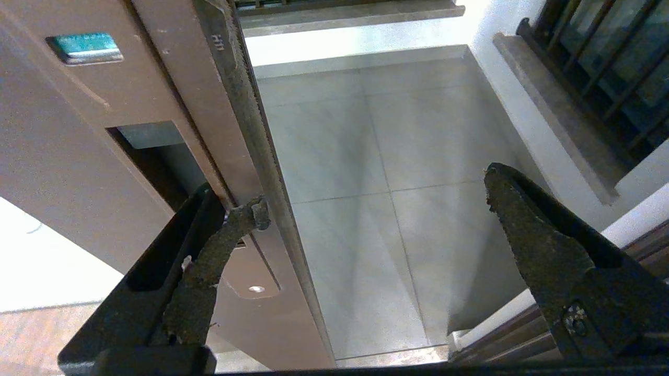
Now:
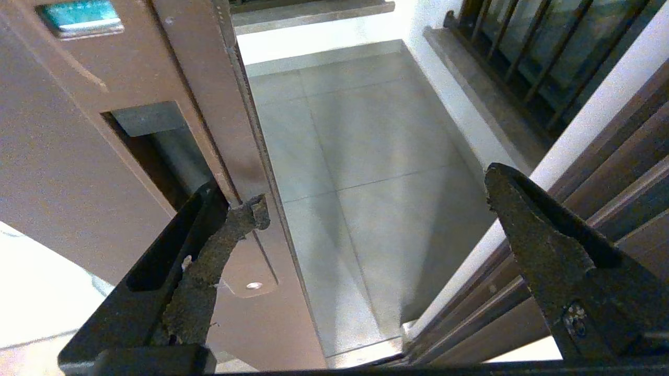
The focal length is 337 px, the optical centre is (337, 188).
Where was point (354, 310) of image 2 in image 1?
[401, 312]
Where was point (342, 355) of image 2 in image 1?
[386, 355]
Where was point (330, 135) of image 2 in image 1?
[387, 136]
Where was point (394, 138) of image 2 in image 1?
[453, 144]
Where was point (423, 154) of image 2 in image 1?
[482, 163]
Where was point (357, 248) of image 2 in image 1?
[408, 251]
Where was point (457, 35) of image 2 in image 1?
[530, 44]
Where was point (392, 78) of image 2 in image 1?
[454, 83]
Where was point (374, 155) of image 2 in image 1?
[431, 160]
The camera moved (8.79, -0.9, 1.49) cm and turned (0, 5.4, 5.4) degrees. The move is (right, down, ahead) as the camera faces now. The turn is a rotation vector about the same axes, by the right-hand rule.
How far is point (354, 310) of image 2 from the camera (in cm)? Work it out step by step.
Match in image 1: (401, 312)
Lens distortion: small
With the camera's turn undone = (401, 312) rotated by (0, -5.4, -5.4) degrees = (380, 305)
Shift in x = 380 - 354 = 26 px
Pixels from centre = 380 - 337 = 43 px
Depth = (focal length * move right - pixels from centre * move ahead) / shift = (337 * 8.79 - 43 * 1.49) / 26 = (2962.23 - 64.07) / 26 = 2898.16 / 26 = 111.5 cm
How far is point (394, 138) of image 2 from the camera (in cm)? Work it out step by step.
Match in image 1: (453, 144)
Lens distortion: small
With the camera's turn undone = (453, 144) rotated by (0, -5.4, -5.4) degrees = (414, 136)
Shift in x = 414 - 394 = 20 px
Pixels from centre = 414 - 337 = 77 px
Depth = (focal length * move right - pixels from centre * move ahead) / shift = (337 * 8.79 - 77 * 1.49) / 20 = (2962.23 - 114.73) / 20 = 2847.5 / 20 = 142.4 cm
